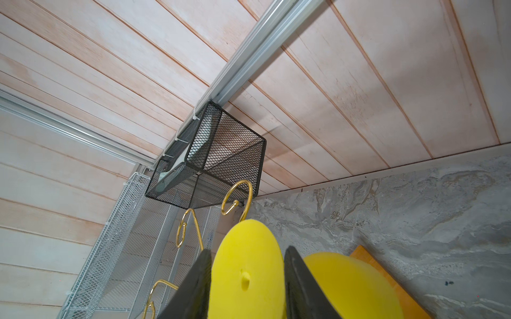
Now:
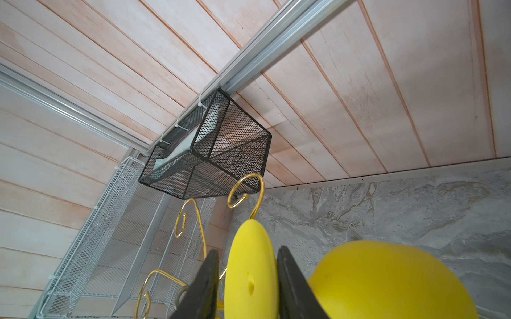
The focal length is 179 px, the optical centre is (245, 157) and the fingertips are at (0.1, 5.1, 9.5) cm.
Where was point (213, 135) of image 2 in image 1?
[207, 146]
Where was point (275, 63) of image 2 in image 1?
[261, 72]
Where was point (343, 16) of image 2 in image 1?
[319, 22]
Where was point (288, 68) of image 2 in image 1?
[275, 75]
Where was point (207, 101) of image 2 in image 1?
[201, 114]
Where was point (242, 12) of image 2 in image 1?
[224, 29]
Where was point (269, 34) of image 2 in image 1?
[251, 45]
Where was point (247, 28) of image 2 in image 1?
[231, 42]
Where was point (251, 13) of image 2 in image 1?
[233, 29]
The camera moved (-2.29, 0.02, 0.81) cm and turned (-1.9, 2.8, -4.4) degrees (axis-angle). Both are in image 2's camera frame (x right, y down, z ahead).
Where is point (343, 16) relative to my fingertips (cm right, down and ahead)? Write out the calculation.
Same point in image 1: (319, 22)
Lens distortion: small
Without the rotation = (319, 22) rotated by (1.9, -2.8, 4.4) degrees = (321, 21)
Disparity in x = 321 - 343 = -22 px
Pixels from centre = 321 - 245 = 76 px
Depth = (focal length · move right - pixels from centre · move ahead) / disparity = (179 · (-2.29) - 76 · 0.81) / (-22) = (-409.91 - 61.56) / (-22) = -471.47 / (-22) = 21.4 cm
Right of the camera ≈ 11.8 cm
Down from the camera ≈ -15.8 cm
From the fingertips = (right, down, depth) - fingertips = (11.8, -15.8, 21.4) - (0.1, 5.1, 9.5) = (11.7, -20.9, 11.9) cm
Would the fingertips close on that exact spot? no
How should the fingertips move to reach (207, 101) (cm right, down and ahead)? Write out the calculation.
Same point in image 1: (201, 114)
Lens distortion: small
Without the rotation = (201, 114) rotated by (1.9, -2.8, 4.4) degrees = (195, 103)
Disparity in x = 195 - 207 = -12 px
Pixels from centre = 195 - 245 = -50 px
Depth = (focal length · move right - pixels from centre · move ahead) / disparity = (179 · (-2.29) - (-50) · 0.81) / (-12) = (-409.91 - (-40.5)) / (-12) = -369.41 / (-12) = 30.8 cm
Right of the camera ≈ -6.5 cm
Down from the camera ≈ -9.0 cm
From the fingertips = (right, down, depth) - fingertips = (-6.5, -9.0, 30.8) - (0.1, 5.1, 9.5) = (-6.6, -14.1, 21.3) cm
Would the fingertips close on that exact spot? no
